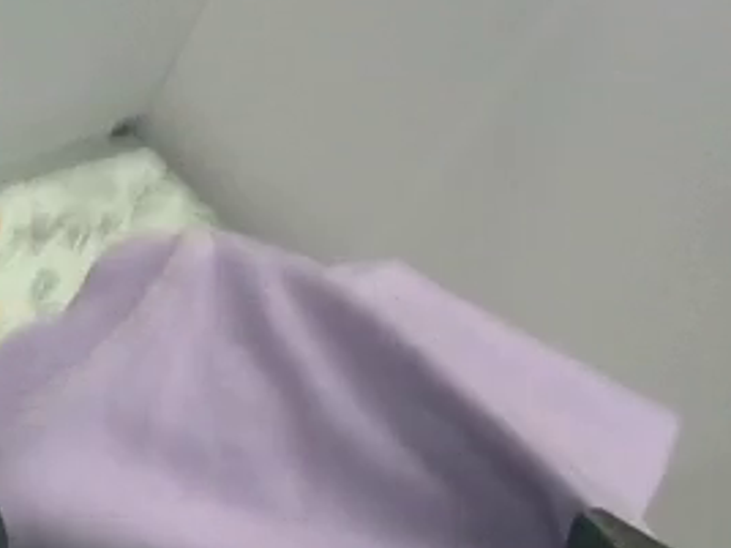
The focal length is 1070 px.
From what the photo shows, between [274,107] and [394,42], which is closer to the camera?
[394,42]

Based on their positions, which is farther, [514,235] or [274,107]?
[274,107]

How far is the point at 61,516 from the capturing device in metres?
0.145

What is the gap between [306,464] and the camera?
16.0cm

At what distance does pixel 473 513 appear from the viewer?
155 millimetres

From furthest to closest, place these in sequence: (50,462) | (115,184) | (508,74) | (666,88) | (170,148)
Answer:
(170,148) > (115,184) > (508,74) > (666,88) > (50,462)

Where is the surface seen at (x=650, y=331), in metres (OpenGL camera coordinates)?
(0.209, -0.044, -0.805)

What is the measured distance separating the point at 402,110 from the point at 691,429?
1.078ft

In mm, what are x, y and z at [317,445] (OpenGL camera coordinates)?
(-7, -26, -161)

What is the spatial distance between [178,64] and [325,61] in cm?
15.0

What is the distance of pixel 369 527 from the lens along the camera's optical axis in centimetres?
15.5

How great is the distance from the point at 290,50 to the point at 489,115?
0.180 m

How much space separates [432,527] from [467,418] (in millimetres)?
17

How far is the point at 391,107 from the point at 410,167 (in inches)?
1.92

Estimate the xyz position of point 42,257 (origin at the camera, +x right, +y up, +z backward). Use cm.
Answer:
(-23.9, 1.2, -78.4)

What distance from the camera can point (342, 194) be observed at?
35.53 inches

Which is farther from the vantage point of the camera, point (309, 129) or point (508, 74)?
point (309, 129)

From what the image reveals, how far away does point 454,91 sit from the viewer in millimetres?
837

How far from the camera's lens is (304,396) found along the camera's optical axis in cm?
16.4

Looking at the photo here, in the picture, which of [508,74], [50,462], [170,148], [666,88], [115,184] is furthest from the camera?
[170,148]

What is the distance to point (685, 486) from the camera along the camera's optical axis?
0.820 m

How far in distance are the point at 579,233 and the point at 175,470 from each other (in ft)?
2.255

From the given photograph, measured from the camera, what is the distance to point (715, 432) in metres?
0.799
